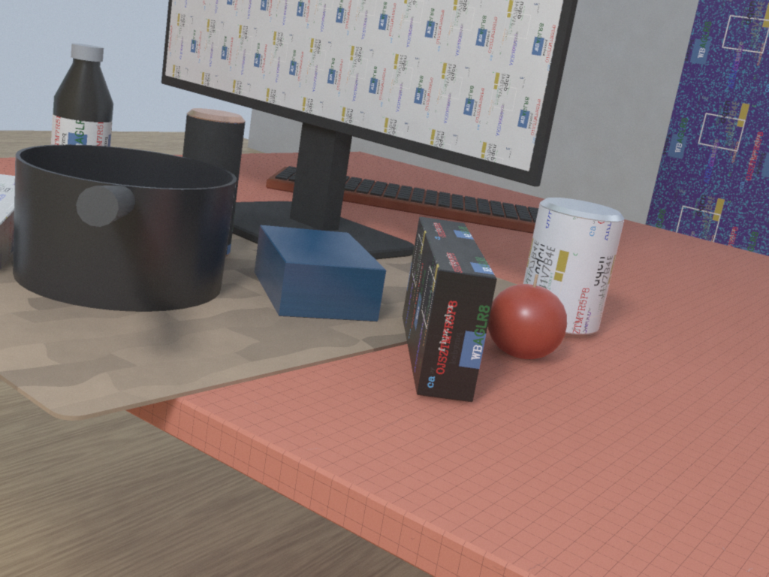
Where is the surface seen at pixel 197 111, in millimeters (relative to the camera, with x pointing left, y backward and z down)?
(168, -825, -158)

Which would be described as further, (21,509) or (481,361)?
(21,509)

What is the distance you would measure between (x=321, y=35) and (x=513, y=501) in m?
0.619

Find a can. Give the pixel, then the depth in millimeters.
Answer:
[575,258], 783 millimeters

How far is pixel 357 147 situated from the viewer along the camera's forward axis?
5.724m

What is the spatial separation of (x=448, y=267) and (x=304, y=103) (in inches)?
17.82

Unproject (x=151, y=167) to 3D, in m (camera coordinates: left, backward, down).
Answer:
(0.207, -0.818, -0.107)

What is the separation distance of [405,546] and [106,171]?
484 mm

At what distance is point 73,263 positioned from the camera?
2.209 feet

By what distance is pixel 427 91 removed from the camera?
87.6 centimetres

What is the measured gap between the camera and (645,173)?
440.6 cm

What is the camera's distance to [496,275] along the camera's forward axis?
0.993 m

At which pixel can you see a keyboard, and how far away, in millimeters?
[424, 202], 1266 millimeters

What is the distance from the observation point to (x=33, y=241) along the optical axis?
2.245 ft

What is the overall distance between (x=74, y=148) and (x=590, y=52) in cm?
411.3

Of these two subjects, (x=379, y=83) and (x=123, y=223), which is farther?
(x=379, y=83)

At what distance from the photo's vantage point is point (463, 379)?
2.022 feet

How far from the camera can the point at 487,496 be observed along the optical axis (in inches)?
19.70

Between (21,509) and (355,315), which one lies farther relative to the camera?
(21,509)
